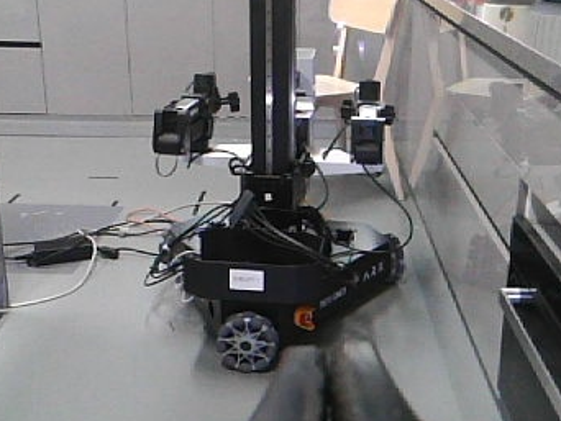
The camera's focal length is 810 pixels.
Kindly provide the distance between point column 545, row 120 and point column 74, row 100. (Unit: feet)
11.0 ft or so.
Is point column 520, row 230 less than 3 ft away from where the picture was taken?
No.
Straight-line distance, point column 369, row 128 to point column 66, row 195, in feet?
~5.3 ft
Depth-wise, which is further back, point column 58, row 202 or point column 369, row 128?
Point column 58, row 202 is further.
